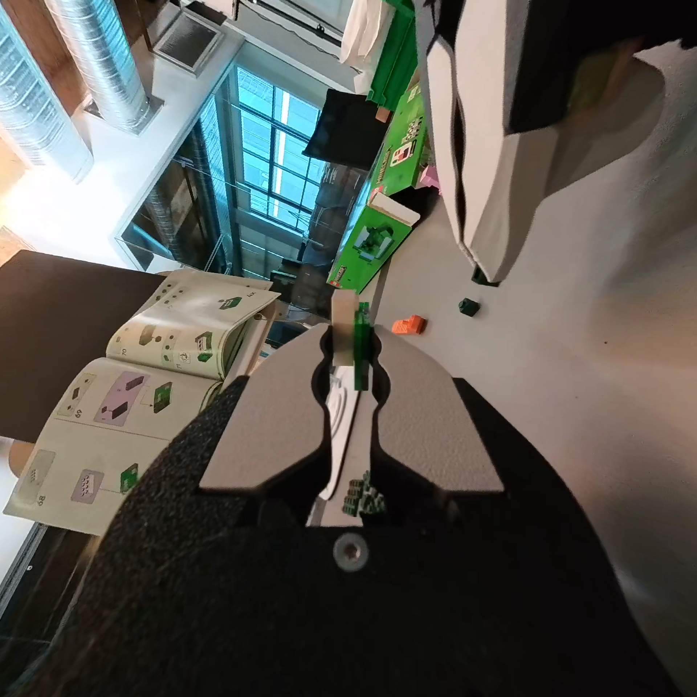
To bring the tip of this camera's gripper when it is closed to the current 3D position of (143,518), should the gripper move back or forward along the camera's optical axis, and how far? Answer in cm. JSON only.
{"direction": "back", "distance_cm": 8.7}

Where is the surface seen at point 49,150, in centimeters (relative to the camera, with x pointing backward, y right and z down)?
(-210.7, -215.2, -142.4)

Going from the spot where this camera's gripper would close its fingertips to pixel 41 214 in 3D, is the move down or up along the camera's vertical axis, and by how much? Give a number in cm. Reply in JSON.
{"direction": "up", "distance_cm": 105.6}

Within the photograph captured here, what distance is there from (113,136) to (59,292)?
327.1 centimetres

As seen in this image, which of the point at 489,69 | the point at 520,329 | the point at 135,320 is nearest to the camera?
the point at 489,69

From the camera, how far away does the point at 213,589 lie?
45 mm

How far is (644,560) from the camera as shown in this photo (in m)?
0.08

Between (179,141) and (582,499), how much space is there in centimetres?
386.5

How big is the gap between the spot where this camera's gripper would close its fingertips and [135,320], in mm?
416

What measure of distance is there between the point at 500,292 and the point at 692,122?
0.10m

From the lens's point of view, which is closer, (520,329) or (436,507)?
(436,507)

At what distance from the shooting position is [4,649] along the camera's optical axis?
2.68 m

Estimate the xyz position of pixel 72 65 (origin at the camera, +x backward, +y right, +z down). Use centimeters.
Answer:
(-265.1, -250.6, -256.2)

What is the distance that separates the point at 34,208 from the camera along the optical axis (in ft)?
7.59

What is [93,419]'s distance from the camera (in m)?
0.35

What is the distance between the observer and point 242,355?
1.338 ft

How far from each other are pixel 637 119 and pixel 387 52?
600mm

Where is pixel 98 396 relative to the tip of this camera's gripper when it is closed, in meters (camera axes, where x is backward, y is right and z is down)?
(-0.214, -0.306, 0.068)

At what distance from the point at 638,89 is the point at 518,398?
116mm

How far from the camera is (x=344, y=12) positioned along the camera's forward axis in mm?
3214

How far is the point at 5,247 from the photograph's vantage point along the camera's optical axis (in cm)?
267.9

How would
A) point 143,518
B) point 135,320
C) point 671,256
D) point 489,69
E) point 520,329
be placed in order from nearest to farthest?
point 143,518
point 489,69
point 671,256
point 520,329
point 135,320

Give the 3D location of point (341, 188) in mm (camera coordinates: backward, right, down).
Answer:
(-3867, -98, -2110)

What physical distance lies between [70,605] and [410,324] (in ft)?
15.67

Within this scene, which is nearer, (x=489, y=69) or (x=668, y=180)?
(x=489, y=69)

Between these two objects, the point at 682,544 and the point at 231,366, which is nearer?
the point at 682,544

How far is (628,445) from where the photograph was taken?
9.5 centimetres
